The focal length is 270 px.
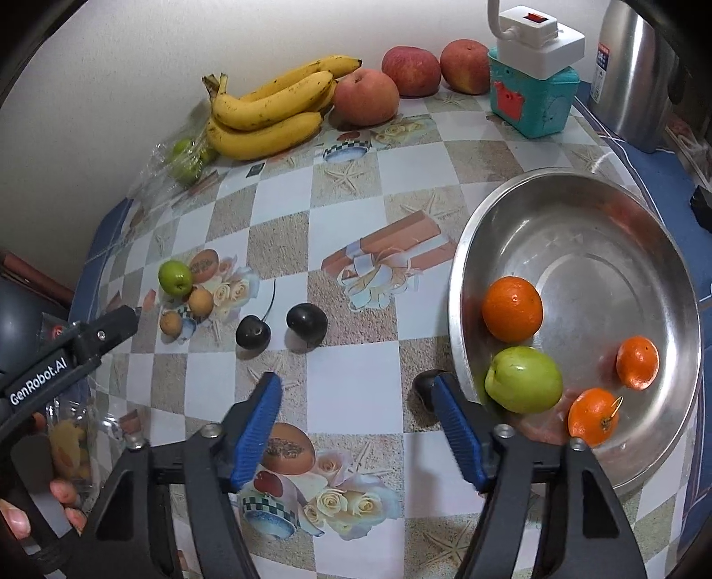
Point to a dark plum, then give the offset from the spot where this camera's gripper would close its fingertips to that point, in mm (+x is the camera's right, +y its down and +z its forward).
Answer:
(305, 321), offset (-33, -27, 48)

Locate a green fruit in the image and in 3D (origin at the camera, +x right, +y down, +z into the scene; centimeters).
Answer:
(522, 378), at (8.6, 3.7, 11.7)

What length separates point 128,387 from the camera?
24.5cm

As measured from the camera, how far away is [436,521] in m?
0.131

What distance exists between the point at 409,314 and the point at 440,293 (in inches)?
1.01

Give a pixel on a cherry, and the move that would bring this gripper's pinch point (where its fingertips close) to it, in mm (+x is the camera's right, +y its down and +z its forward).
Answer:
(251,332), offset (-78, -17, 63)

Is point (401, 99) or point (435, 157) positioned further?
point (401, 99)

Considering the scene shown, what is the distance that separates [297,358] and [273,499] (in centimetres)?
11.3

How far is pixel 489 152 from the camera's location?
0.671 ft

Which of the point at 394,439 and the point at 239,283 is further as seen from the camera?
the point at 239,283

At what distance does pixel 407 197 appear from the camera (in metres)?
0.210

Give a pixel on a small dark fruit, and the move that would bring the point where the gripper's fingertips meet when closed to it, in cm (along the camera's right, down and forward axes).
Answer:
(422, 387), offset (3.7, 0.9, 1.7)

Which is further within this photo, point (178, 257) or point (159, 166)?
point (159, 166)

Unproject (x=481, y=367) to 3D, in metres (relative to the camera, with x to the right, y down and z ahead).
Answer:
(0.073, 0.035, 0.142)

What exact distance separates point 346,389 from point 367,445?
4.1 cm

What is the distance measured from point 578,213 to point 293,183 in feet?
0.874

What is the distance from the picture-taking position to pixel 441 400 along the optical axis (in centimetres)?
9.9

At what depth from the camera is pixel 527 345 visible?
5.98 inches

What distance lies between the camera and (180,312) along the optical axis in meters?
0.250

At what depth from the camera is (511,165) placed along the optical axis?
19.4 cm

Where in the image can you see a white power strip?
(543,53)

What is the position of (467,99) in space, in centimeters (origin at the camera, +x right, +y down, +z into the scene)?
(13.8, -25.3, 24.1)

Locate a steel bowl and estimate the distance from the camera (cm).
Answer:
(459, 276), 14.8 cm
